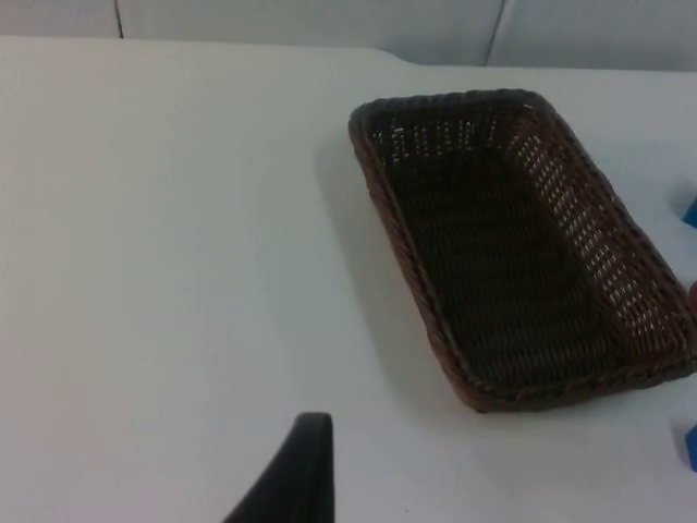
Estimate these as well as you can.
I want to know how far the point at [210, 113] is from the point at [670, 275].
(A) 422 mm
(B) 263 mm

A

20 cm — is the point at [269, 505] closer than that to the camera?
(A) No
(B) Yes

B

